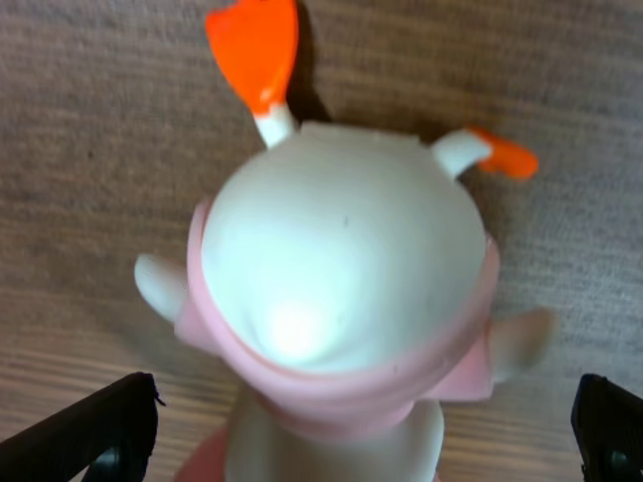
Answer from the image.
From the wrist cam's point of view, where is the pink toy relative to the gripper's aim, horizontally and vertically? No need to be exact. left: 4mm; up: 42mm
